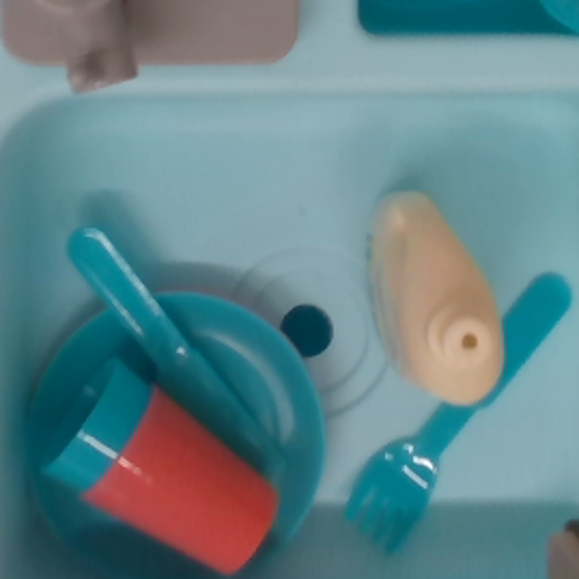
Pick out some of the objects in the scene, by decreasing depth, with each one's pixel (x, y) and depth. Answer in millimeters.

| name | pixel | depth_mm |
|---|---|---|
| blue fork | [397, 485] | 440 |
| red cup | [125, 446] | 398 |
| beige toy bottle | [438, 315] | 356 |

